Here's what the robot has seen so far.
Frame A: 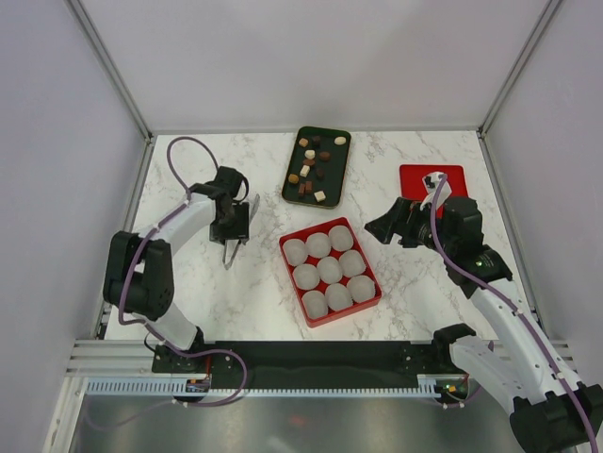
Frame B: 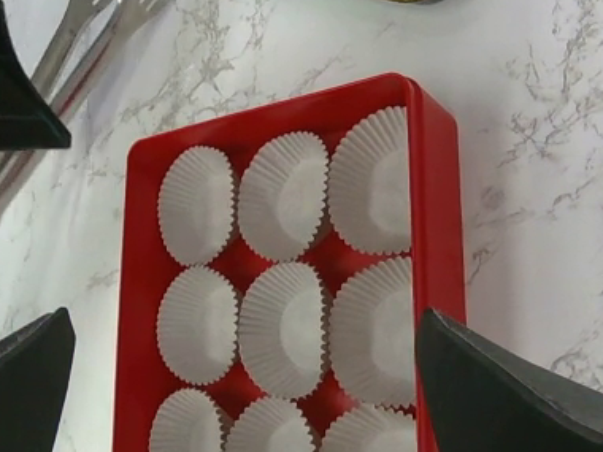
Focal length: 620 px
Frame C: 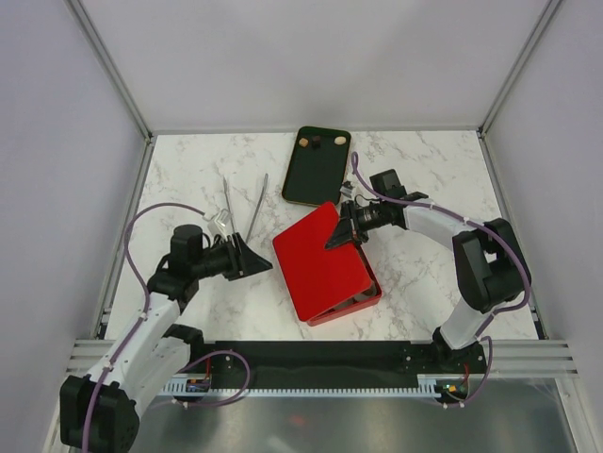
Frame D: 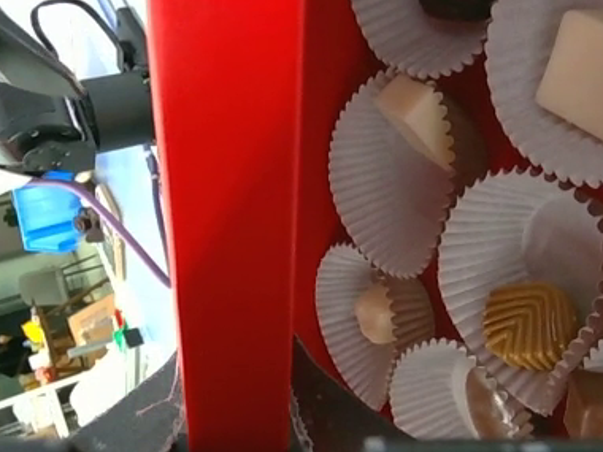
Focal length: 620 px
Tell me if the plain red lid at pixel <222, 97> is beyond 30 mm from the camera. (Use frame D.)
Yes
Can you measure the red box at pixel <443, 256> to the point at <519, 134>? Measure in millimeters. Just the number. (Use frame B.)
82
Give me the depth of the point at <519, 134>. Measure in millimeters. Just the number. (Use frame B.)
337
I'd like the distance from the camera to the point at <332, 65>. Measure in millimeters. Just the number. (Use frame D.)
241
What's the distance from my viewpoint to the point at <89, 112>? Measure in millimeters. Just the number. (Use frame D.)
486
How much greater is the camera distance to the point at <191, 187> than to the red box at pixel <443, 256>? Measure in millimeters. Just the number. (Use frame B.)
104
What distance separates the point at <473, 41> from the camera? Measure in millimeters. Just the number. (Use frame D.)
194
